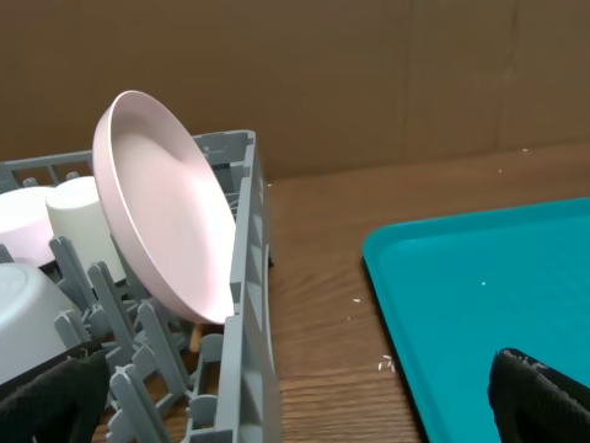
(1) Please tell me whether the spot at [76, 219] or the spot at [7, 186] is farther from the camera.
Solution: The spot at [7, 186]
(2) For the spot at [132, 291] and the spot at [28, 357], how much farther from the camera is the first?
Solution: 10.3 cm
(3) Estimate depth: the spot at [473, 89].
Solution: 55.6 cm
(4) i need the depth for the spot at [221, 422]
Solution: 15.5 cm
